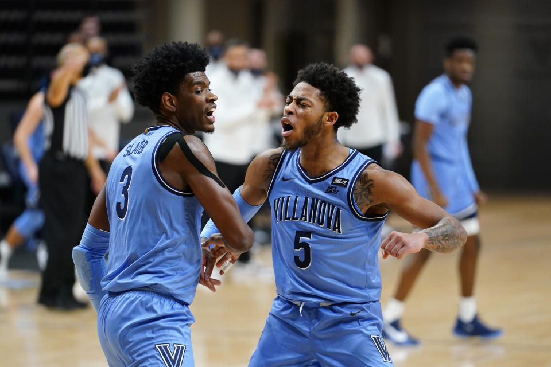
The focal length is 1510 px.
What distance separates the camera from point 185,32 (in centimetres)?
2573

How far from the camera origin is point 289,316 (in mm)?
6077

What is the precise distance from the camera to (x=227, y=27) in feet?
95.5

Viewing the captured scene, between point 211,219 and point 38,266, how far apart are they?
1128cm

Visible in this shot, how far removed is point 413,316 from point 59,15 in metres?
13.4

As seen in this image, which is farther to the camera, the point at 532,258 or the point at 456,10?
the point at 456,10

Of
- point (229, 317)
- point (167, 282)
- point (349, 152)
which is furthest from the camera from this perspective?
point (229, 317)

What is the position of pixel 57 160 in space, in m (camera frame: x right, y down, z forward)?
(-1.83, -0.20, 12.74)

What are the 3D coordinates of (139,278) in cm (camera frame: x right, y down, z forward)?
(-48, 33, 531)

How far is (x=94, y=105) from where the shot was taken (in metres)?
15.4

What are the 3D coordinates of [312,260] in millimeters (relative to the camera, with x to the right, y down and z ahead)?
(148, 306, 6037)

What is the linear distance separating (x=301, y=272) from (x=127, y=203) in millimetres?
975

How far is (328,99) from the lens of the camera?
6.32 m

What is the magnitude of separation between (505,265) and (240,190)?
10.3m

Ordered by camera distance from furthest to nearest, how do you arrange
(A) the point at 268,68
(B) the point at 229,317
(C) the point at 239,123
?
(A) the point at 268,68 → (C) the point at 239,123 → (B) the point at 229,317

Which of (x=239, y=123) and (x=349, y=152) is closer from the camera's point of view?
(x=349, y=152)

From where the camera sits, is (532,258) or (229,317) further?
(532,258)

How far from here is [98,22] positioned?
75.8 ft

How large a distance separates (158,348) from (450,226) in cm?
129

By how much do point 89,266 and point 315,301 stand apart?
2.99 feet

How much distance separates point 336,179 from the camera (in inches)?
240

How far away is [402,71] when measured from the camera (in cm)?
3099

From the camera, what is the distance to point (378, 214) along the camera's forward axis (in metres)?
6.12
